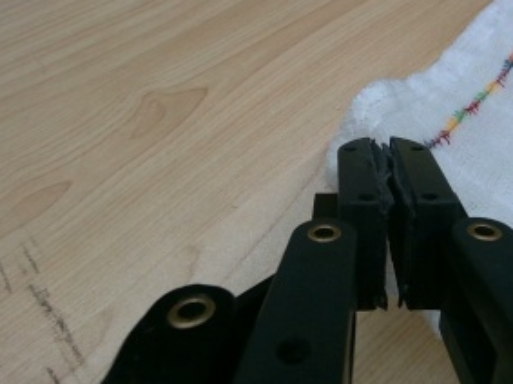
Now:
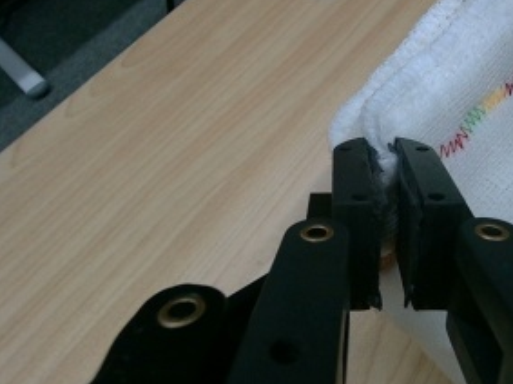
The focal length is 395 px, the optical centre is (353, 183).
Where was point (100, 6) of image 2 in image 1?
out of view
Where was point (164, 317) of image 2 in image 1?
on the gripper
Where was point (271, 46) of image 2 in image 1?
out of view
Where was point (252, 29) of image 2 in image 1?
out of view
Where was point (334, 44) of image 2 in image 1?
out of view
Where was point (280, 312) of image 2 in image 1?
on the gripper
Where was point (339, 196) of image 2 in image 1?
on the gripper
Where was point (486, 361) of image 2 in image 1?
on the gripper
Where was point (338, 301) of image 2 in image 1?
on the gripper
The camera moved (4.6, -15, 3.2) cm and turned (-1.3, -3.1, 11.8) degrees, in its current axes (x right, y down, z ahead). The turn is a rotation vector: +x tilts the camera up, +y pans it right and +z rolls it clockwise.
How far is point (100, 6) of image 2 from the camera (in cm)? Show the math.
Match in image 1: out of view, so can't triangulate
Estimated depth ≈ 148.6 cm
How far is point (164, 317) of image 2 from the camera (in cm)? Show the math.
Match in image 1: it moves with the camera, so can't triangulate
Estimated depth ≈ 5.8 cm
